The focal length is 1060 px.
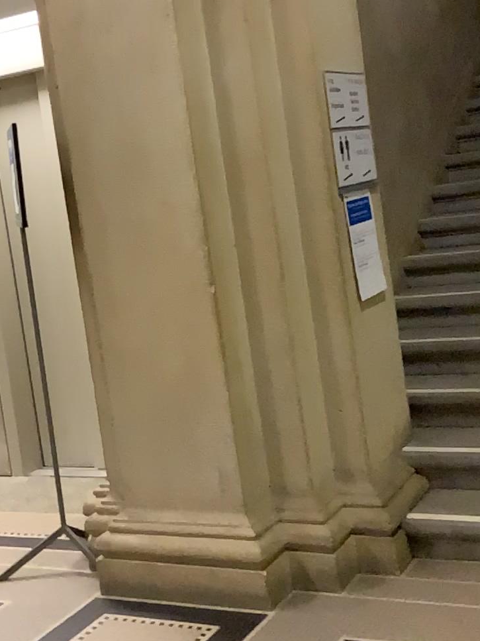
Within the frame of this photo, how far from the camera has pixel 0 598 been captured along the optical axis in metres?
4.11

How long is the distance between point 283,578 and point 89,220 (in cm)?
145

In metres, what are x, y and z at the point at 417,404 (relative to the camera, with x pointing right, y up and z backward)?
(0.78, -0.36, -4.72)

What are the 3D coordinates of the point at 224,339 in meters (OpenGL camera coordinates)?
(-0.06, -0.07, -3.82)

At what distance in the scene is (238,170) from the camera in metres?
3.77

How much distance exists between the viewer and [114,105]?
373 centimetres

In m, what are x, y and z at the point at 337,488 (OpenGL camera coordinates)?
(0.36, -0.62, -3.99)

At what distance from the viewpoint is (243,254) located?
3804 mm

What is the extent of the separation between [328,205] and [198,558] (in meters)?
1.35

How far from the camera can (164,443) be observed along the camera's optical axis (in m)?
3.91

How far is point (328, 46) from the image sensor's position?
3918mm

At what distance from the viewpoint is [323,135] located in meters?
3.84

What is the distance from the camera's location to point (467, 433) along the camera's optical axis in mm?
4434

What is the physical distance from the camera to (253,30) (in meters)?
3.74
